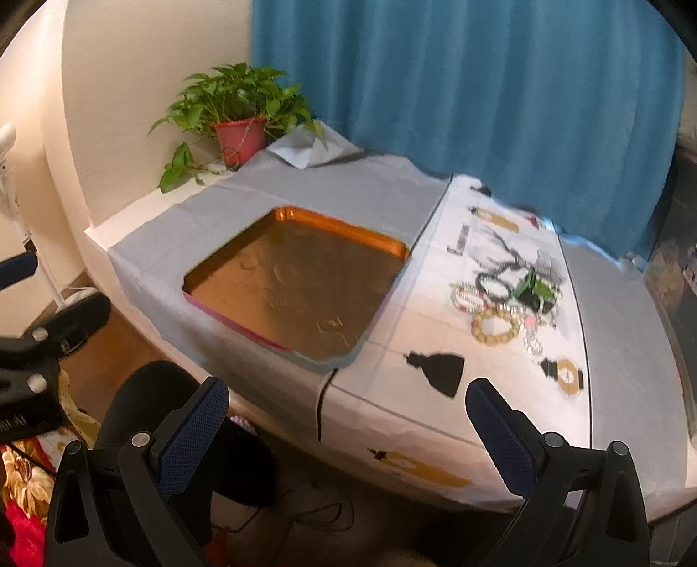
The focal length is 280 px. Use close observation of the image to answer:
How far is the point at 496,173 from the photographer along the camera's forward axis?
61.1 cm

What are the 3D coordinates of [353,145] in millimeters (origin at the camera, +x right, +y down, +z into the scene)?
(15, -377, 703)

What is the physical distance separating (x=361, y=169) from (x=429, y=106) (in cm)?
25.7

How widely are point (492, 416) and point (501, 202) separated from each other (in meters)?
0.723

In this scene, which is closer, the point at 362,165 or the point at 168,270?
the point at 168,270

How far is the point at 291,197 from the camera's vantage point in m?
0.545

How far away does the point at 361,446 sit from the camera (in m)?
0.280

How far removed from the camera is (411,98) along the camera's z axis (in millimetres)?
627

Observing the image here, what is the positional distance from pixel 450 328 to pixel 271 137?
65.3 centimetres

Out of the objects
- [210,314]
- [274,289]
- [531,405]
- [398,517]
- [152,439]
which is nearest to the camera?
[152,439]

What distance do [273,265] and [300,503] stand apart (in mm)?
574

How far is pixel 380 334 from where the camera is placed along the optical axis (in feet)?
1.002

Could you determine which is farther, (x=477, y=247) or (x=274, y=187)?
(x=274, y=187)

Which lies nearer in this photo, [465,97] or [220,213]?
[220,213]

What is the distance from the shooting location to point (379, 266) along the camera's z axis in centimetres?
39.5

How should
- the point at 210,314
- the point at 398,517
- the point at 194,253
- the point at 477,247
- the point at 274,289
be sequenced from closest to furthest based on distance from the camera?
the point at 210,314
the point at 274,289
the point at 194,253
the point at 477,247
the point at 398,517

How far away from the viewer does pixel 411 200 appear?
57.8cm

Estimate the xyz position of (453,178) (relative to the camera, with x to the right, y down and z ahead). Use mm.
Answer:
(295, -298, 719)

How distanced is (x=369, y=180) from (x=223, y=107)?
418mm

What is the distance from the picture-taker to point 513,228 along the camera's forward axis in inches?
21.47

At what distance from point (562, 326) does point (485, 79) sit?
23.25 inches

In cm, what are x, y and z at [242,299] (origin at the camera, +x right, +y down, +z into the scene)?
(-13.1, 1.9, 33.0)

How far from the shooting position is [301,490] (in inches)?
21.50
